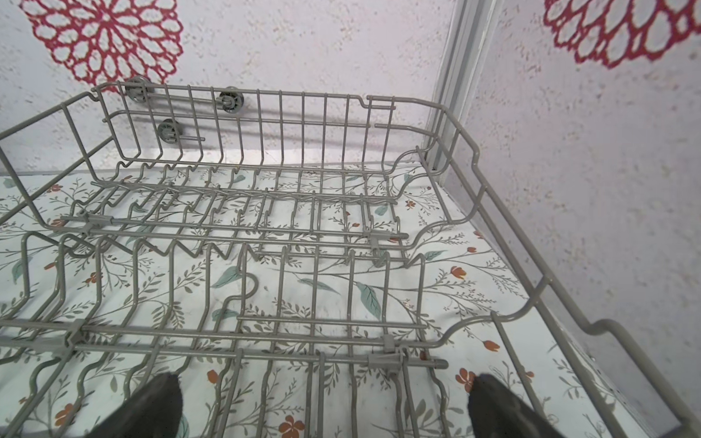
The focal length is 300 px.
What's the z-distance of the rack at column 271, row 190 from the camera? Answer in a sentence. The rack at column 271, row 190 sits 38.4 cm from the camera.
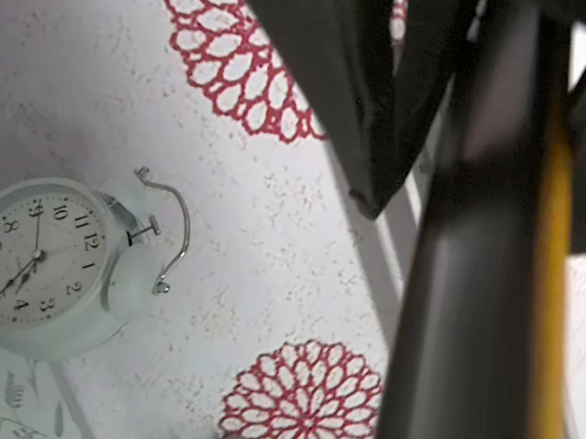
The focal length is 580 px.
What's the z-distance of the white alarm clock at column 34, row 269 from the camera? Answer in a sentence. The white alarm clock at column 34, row 269 sits 43.6 cm from the camera.
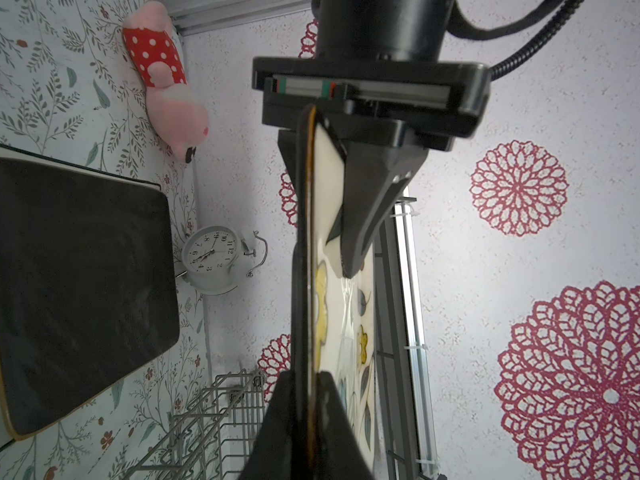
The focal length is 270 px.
What's the z-distance of the spot at column 187, row 320 from the camera? Answer in a sentence. The spot at column 187, row 320 sits 47.6 cm from the camera.
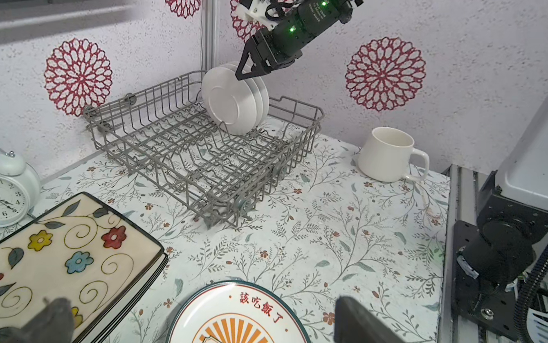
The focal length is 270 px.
What's the z-distance of the spot at column 391, row 126 from the camera? Answer in a sentence. The spot at column 391, row 126 sits 81.4 cm from the camera.
